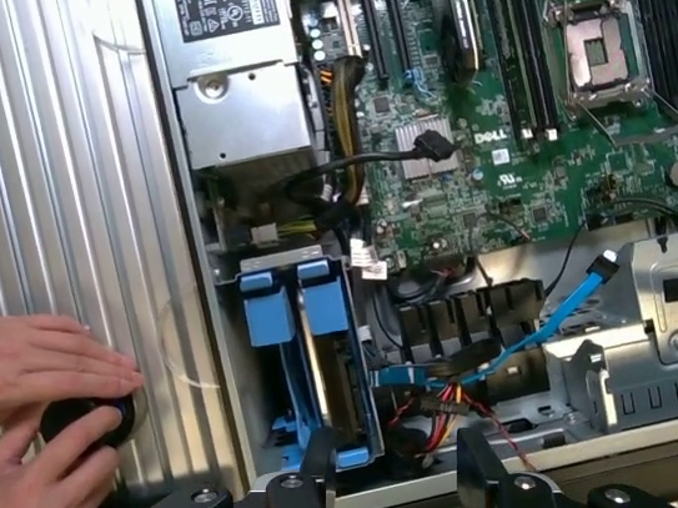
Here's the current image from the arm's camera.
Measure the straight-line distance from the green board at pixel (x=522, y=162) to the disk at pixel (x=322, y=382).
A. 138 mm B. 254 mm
B. 254 mm
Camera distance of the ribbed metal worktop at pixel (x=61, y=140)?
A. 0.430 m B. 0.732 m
A. 0.430 m
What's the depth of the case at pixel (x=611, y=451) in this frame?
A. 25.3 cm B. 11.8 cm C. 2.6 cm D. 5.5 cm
A. 25.3 cm
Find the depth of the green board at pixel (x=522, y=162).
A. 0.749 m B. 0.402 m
B. 0.402 m
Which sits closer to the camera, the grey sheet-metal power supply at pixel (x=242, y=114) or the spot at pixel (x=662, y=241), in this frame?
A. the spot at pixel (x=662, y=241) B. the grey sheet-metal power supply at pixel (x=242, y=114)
B. the grey sheet-metal power supply at pixel (x=242, y=114)
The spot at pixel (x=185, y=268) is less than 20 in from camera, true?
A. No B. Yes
B. Yes
